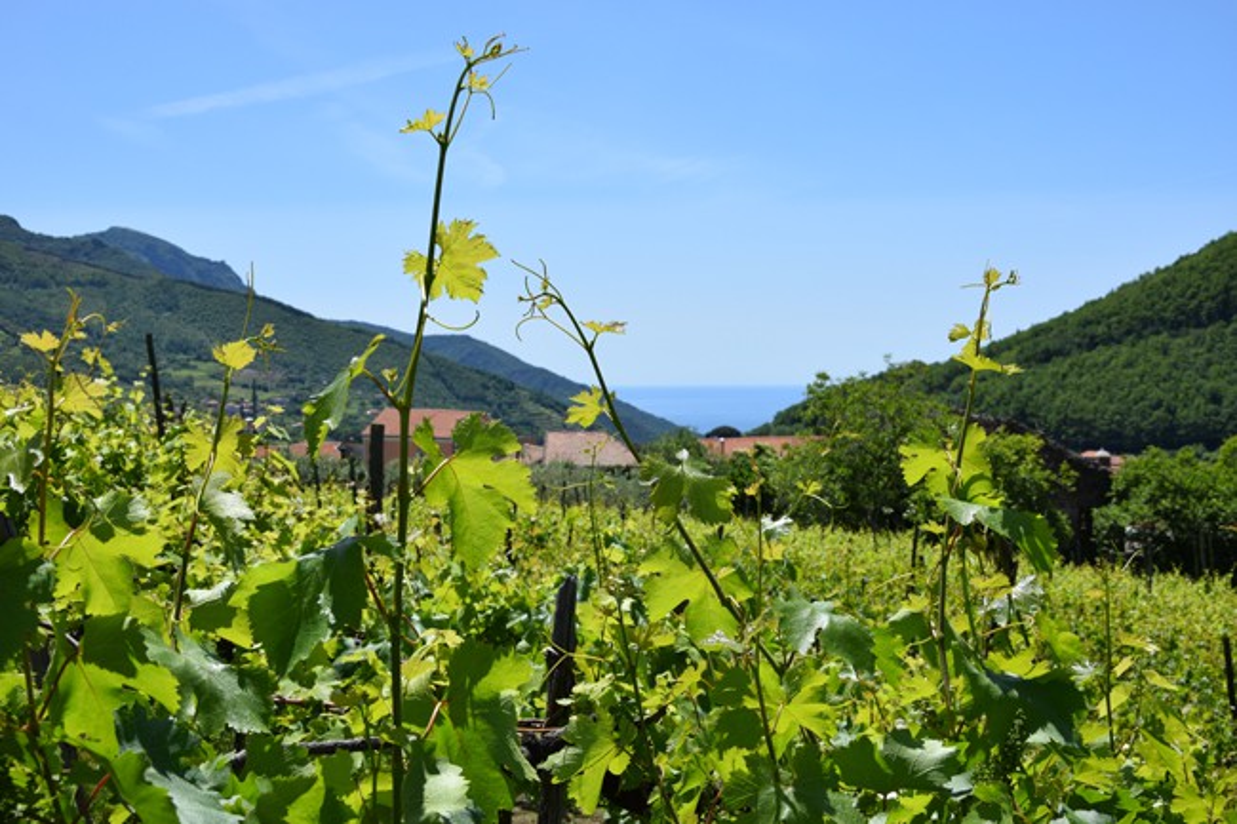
Q: Say the depth of the vine stem seen at 956,488. [feet]
A: 9.9 ft.
